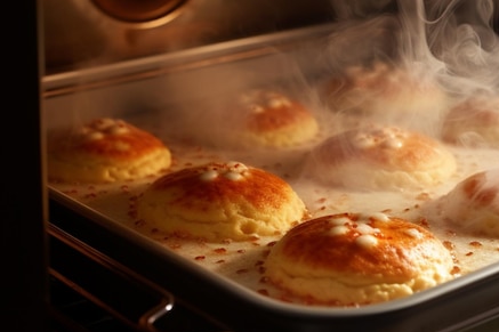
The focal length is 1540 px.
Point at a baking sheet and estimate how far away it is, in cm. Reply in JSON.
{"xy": [326, 202], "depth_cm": 88.0}
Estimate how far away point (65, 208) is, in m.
0.794
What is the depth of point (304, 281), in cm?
76.1
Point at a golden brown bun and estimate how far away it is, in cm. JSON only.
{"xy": [356, 259], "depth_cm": 75.4}
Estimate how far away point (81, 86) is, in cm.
96.7
